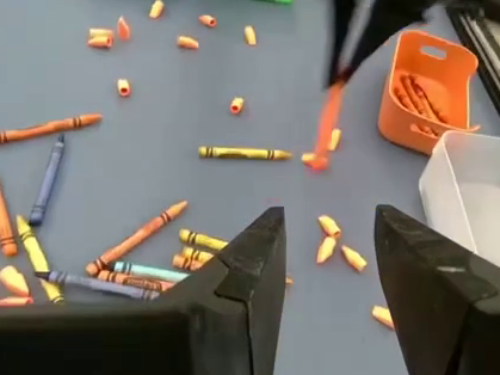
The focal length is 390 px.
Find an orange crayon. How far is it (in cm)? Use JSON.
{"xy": [154, 225], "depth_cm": 32.1}
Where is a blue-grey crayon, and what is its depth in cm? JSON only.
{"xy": [56, 154], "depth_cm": 34.1}
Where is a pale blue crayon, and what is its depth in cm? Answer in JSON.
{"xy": [122, 266], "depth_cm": 29.6}
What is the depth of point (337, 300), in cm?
32.1
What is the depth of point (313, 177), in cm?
39.1
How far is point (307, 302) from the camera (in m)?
0.315
